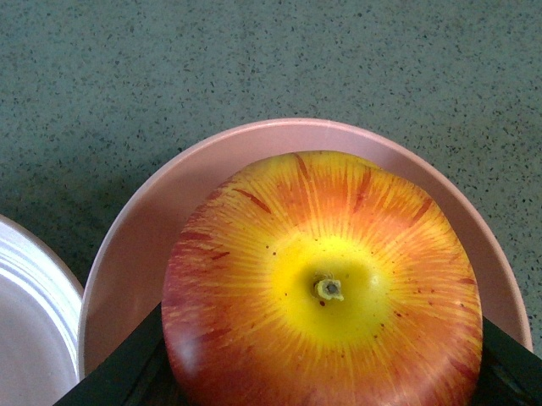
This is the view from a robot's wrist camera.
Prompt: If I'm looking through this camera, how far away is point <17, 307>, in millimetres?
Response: 128 mm.

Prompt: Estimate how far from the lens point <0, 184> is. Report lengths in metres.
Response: 0.157 m.

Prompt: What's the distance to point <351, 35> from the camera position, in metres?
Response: 0.215 m.

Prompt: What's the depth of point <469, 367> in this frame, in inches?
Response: 2.4 in.

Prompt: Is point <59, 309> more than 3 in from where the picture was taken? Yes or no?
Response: Yes.

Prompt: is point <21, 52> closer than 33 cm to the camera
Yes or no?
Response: Yes.

